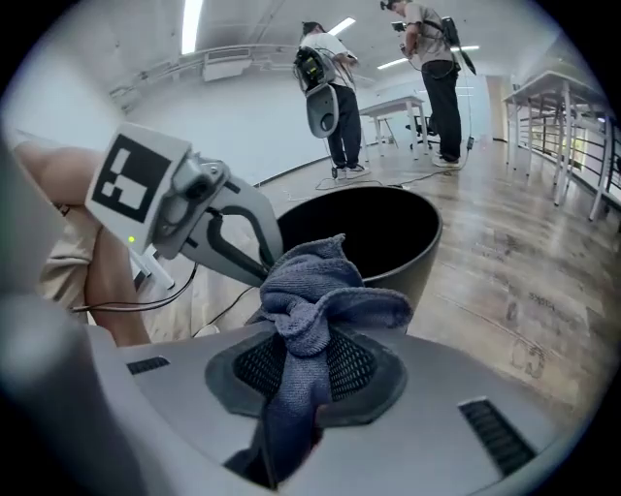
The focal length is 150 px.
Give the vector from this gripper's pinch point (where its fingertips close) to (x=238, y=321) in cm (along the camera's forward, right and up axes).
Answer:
(28.7, -21.0, -17.7)

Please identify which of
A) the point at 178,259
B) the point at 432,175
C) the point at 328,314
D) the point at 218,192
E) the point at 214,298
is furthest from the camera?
the point at 178,259

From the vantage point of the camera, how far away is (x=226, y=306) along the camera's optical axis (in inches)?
17.95

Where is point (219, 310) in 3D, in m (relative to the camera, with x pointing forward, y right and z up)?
(0.448, -0.317, -0.229)

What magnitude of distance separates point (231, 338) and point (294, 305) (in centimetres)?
4.3

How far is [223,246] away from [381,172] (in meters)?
1.49

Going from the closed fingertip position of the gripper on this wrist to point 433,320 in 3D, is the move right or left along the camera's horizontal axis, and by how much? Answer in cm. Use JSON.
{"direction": "right", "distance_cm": 26.5}

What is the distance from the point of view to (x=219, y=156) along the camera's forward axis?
2.45m

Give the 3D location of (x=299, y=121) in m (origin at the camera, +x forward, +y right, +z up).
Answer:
(2.864, -0.236, 2.968)

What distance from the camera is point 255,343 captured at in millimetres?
63

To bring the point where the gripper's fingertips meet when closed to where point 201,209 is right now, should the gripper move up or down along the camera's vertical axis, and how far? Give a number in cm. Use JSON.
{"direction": "up", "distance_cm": 8.7}

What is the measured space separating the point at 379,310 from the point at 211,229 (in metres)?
0.16

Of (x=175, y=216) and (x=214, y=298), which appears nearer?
(x=175, y=216)

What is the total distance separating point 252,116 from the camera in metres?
2.39

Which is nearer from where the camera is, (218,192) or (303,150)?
(218,192)

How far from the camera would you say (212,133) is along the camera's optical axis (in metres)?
2.17

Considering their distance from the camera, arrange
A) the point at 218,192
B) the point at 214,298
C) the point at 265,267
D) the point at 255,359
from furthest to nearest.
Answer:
the point at 214,298 > the point at 265,267 > the point at 218,192 > the point at 255,359

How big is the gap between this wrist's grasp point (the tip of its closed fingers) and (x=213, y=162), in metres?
0.15

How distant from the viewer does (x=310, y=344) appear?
76mm

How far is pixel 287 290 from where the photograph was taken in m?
0.09

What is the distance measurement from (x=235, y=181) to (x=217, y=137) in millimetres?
3500

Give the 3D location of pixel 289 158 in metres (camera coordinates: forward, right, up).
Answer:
(3.167, -0.467, 2.091)

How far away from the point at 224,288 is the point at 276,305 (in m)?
0.57

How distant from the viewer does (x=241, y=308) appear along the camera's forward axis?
432 millimetres

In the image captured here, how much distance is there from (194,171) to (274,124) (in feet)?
12.37

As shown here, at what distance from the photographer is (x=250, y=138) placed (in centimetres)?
258.7

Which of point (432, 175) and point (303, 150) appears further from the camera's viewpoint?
point (303, 150)
